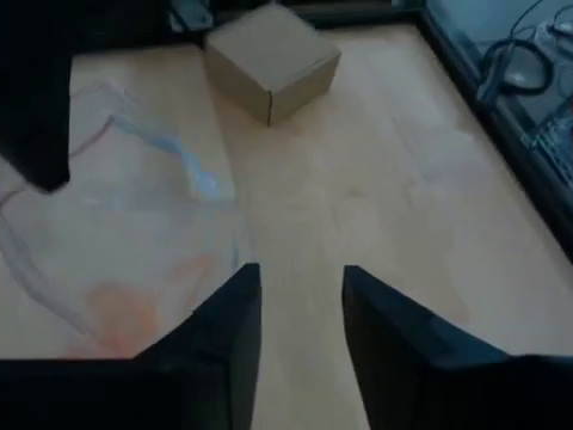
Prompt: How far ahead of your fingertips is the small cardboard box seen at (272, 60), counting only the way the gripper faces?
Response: About 338 mm.

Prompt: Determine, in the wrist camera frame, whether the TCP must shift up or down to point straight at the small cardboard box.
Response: Up.

